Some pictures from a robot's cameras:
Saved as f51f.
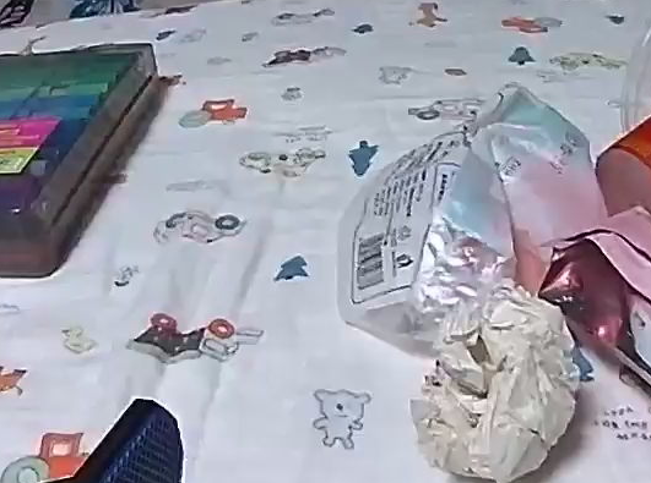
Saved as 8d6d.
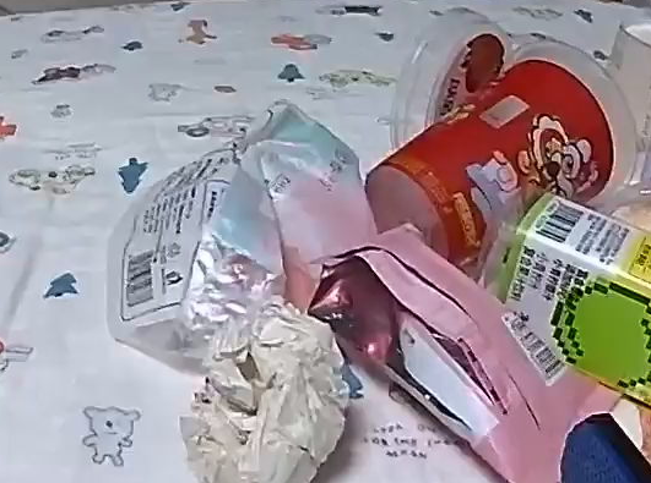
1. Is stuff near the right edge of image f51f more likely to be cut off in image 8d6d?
no
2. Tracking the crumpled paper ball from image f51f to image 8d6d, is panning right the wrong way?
yes
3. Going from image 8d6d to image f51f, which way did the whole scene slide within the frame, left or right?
right
